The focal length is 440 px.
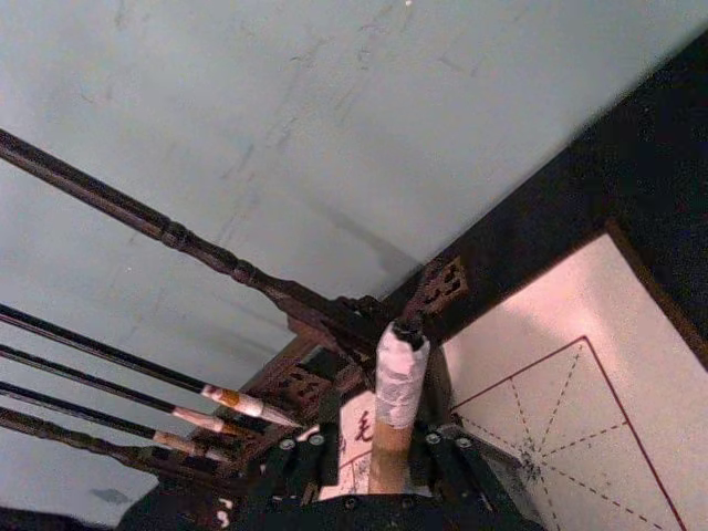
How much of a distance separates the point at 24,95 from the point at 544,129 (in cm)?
36.6

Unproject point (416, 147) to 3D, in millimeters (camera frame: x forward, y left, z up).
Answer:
(327, -49, 89)

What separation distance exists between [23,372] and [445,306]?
0.50 meters

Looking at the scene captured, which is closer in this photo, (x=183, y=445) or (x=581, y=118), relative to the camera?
(x=581, y=118)

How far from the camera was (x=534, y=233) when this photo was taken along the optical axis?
30.8 cm

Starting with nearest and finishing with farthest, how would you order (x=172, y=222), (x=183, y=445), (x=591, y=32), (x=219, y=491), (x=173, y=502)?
1. (x=172, y=222)
2. (x=591, y=32)
3. (x=183, y=445)
4. (x=219, y=491)
5. (x=173, y=502)

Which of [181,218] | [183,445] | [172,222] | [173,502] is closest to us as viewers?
[172,222]

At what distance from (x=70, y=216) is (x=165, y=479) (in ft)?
0.80

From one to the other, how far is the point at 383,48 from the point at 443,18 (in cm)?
4.0

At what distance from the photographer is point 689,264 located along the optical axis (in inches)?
8.41

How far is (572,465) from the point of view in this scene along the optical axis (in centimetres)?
21.3

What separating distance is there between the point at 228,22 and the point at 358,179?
0.14m

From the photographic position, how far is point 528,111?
1.017 feet

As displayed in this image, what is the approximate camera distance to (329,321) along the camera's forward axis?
26.0cm

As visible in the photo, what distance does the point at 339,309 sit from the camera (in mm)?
271

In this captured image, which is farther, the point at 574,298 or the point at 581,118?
the point at 581,118

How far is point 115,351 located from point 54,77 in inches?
7.29

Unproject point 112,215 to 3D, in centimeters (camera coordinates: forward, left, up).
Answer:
(21.2, 11.7, 2.5)

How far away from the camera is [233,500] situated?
413mm

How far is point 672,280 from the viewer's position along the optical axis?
0.22 meters

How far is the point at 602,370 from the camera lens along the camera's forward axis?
0.22 meters

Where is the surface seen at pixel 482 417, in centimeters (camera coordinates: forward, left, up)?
(26.9, -8.1, -9.4)

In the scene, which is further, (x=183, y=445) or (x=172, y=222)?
(x=183, y=445)
